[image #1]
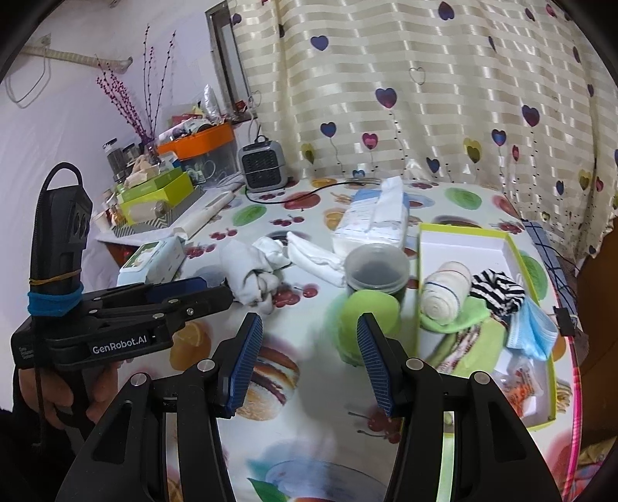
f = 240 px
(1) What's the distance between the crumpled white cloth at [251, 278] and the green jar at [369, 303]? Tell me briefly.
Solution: About 13.4 centimeters apart.
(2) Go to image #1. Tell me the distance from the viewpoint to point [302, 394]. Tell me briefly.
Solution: The camera is 19.9 centimeters from point [302, 394].
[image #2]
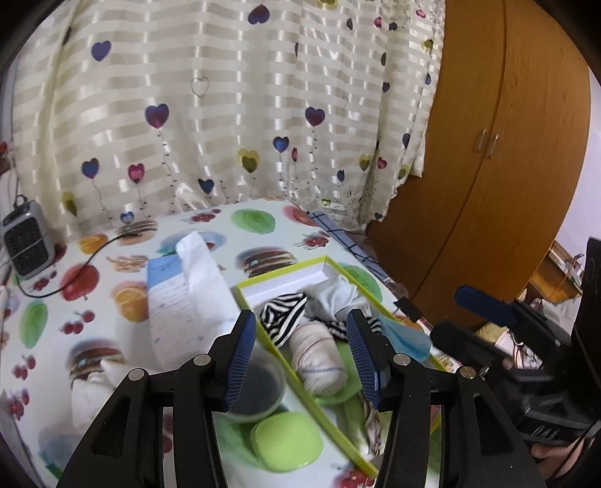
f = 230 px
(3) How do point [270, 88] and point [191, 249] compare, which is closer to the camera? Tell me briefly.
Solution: Going with point [191, 249].
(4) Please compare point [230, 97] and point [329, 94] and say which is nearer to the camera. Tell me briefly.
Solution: Point [230, 97] is closest.
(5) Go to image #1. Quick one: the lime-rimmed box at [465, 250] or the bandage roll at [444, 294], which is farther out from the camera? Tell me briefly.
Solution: The lime-rimmed box is deeper.
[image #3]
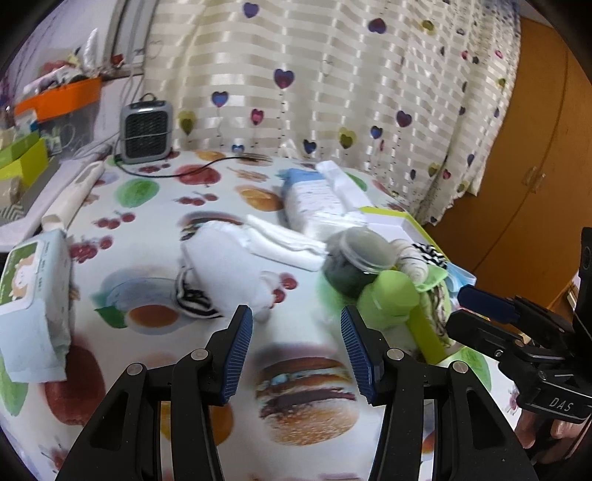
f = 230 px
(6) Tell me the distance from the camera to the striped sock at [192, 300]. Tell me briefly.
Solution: Around 18.9 centimeters.
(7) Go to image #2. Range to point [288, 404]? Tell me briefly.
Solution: Close to 20.1 centimeters.
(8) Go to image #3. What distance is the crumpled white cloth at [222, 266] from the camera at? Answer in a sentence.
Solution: The camera is 17.2 centimeters from the crumpled white cloth at [222, 266].
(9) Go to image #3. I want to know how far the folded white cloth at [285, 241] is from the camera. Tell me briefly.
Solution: About 25.5 centimeters.
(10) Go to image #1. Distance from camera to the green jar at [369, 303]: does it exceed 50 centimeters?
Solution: No.
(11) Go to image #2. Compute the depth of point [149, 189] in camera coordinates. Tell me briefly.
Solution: Its depth is about 46.8 centimeters.
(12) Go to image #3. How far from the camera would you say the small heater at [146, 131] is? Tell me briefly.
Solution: Approximately 34.1 centimeters.
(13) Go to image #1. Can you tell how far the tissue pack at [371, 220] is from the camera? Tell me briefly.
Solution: Its depth is about 27.2 centimeters.
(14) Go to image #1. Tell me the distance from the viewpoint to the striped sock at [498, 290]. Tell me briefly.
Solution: Close to 18.0 centimeters.
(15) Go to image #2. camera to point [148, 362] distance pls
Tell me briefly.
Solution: Looks like 20.1 centimeters.
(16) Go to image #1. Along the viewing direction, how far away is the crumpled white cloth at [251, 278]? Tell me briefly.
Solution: Estimated at 26.3 centimeters.
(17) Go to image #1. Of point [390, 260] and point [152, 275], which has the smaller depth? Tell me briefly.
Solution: Point [390, 260], I think.
